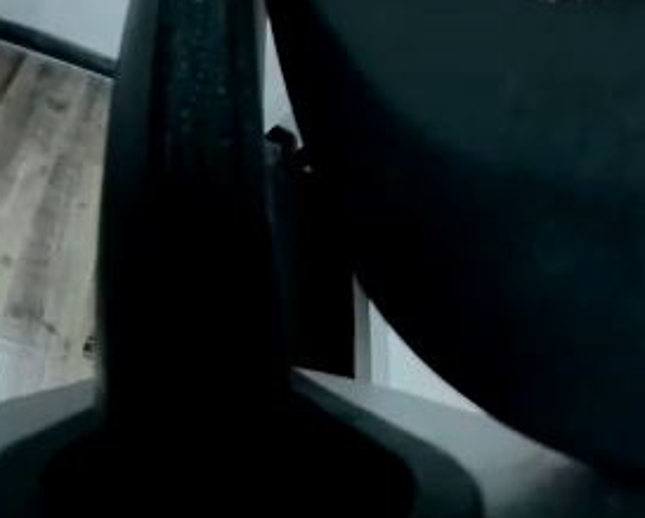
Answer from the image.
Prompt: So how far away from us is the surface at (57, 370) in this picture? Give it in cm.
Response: 82 cm, roughly.

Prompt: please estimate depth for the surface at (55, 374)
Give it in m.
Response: Somewhere near 0.81 m.

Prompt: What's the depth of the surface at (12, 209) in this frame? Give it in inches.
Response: About 31 in.

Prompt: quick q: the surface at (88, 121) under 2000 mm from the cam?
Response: yes

